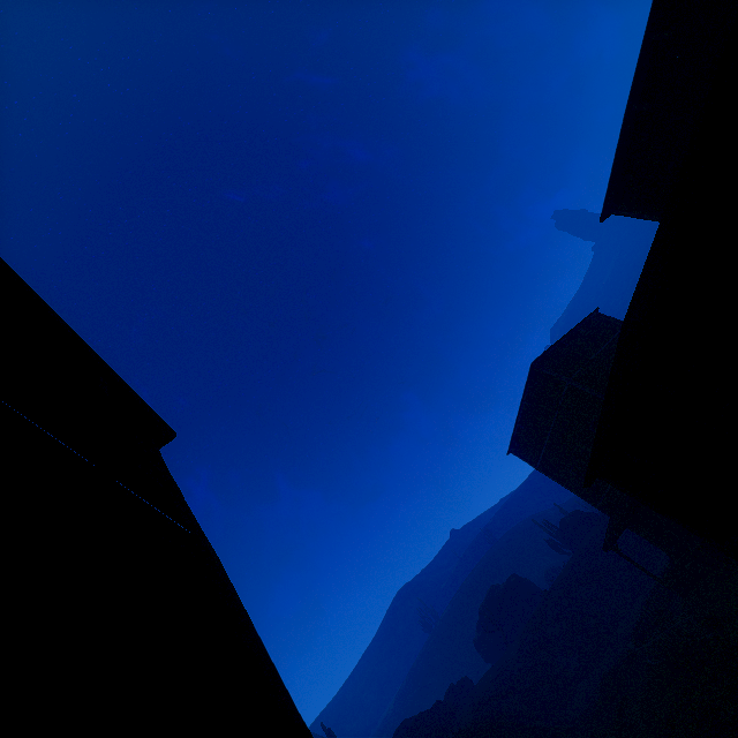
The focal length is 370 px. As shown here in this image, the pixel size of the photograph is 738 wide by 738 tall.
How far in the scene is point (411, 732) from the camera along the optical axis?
34.5 m

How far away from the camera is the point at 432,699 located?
62.1 metres

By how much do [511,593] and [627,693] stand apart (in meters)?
29.6

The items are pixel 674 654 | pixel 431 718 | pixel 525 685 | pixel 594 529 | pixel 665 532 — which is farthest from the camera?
pixel 594 529

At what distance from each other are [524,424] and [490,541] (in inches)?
2636

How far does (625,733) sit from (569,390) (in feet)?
50.1

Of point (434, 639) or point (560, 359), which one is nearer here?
point (560, 359)

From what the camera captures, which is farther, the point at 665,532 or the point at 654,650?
the point at 665,532

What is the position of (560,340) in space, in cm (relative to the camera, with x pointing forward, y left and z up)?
(2288, -1190, 175)

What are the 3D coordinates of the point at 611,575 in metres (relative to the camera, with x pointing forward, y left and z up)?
(33.94, -22.32, -19.04)

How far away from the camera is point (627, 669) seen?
69.1 ft

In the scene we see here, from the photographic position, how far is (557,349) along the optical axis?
22.5 meters

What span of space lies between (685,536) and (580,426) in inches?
284

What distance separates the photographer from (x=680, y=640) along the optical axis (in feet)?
51.1

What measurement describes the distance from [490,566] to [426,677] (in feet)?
73.6

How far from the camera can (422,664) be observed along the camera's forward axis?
225 ft

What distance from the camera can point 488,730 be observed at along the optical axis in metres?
23.8

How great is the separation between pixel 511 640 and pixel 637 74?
5251 centimetres

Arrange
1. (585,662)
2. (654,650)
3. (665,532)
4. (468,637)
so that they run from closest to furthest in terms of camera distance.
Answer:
(654,650)
(665,532)
(585,662)
(468,637)

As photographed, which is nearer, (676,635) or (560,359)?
(676,635)

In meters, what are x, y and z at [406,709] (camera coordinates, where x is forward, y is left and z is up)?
(66.25, -6.73, -61.18)

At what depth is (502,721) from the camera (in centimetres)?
2523

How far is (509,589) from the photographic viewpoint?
46188 millimetres
